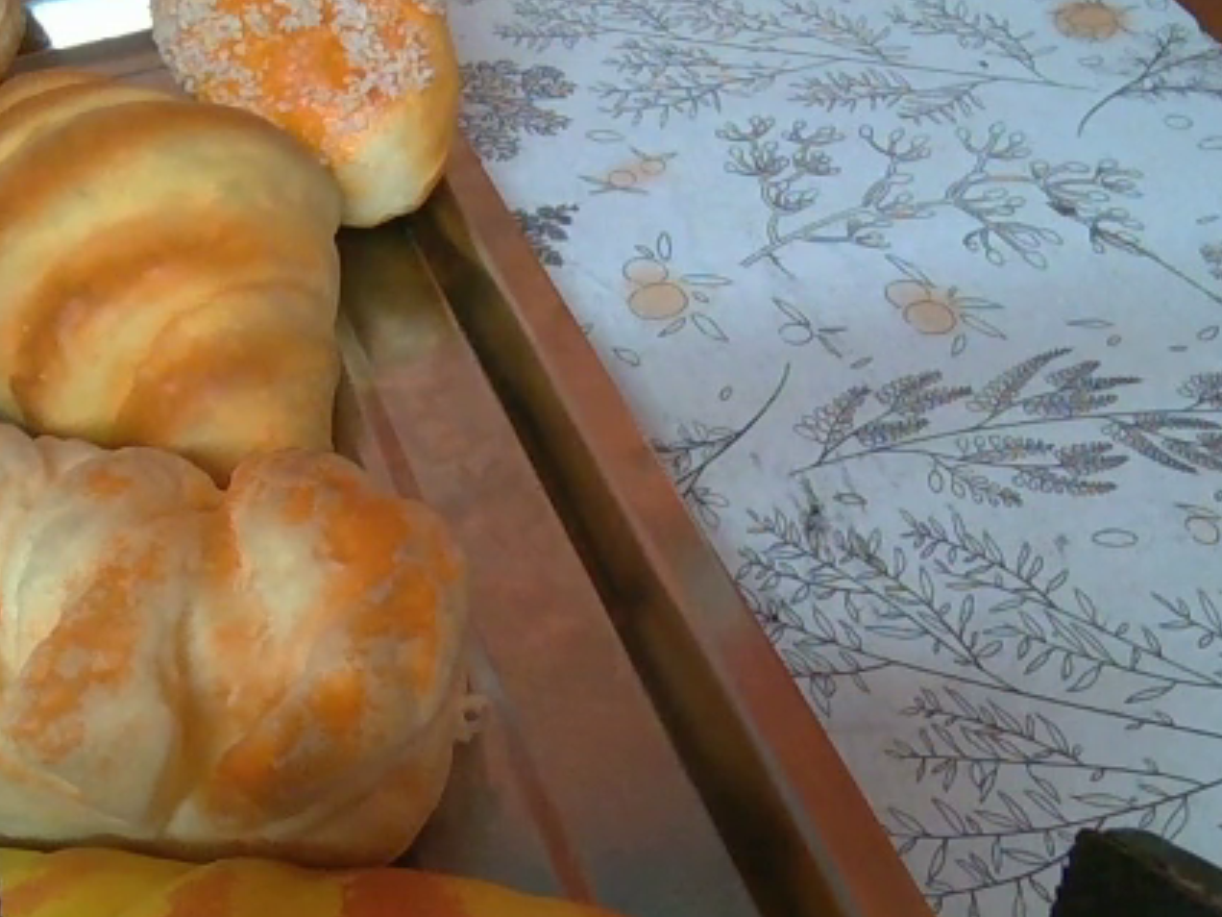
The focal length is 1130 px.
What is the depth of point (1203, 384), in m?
0.223
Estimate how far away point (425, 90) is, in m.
0.231
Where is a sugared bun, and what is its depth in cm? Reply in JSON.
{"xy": [301, 4], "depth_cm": 22.6}
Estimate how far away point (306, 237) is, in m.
0.210
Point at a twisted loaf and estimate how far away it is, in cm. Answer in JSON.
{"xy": [73, 644], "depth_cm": 14.0}
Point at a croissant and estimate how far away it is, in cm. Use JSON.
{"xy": [128, 255], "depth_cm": 19.0}
